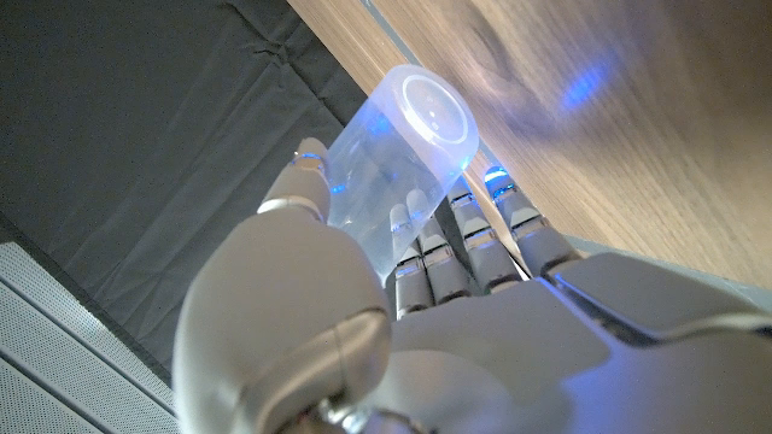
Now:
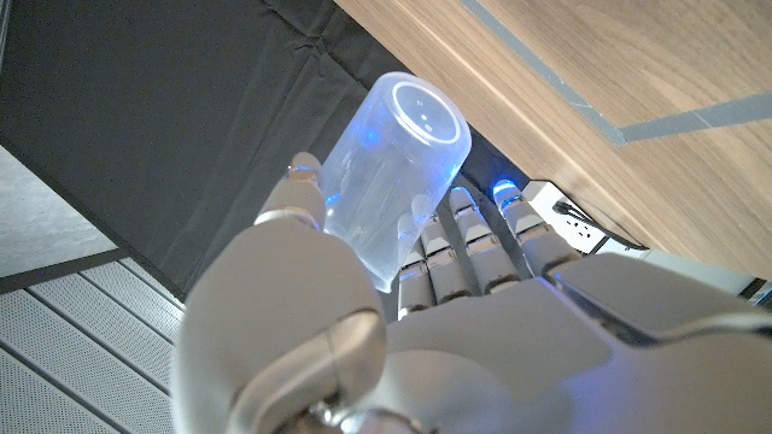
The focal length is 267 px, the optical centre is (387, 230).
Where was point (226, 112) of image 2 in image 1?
[165, 105]
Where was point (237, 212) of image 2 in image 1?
[168, 217]
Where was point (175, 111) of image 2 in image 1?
[102, 92]
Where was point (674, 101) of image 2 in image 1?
[606, 234]
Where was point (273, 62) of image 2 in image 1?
[226, 61]
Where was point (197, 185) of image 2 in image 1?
[122, 180]
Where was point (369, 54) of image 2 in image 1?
[335, 74]
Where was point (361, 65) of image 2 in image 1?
[325, 84]
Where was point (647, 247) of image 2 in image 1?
hidden
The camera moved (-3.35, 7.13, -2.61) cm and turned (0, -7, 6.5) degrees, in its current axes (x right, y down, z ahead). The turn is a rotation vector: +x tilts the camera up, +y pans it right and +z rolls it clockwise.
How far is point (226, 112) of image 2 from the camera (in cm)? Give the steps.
In image 1: (165, 105)
Lens distortion: small, but non-square pixels can throw off triangulation
Depth by eye ~ 66.2 cm
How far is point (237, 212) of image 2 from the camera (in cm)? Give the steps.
In image 1: (168, 217)
Lens distortion: small
With the camera's turn undone = (168, 217) rotated by (0, 7, -6.5) degrees = (218, 239)
Disparity in y = 239 - 212 = 27 px
Pixels from centre = 239 - 230 = 9 px
Depth = (focal length * move down - pixels from centre * move ahead) / disparity = (267 * 7.13 - 9 * (-2.61)) / 27 = (1903.71 - (-23.49)) / 27 = 1927.2 / 27 = 71.4 cm
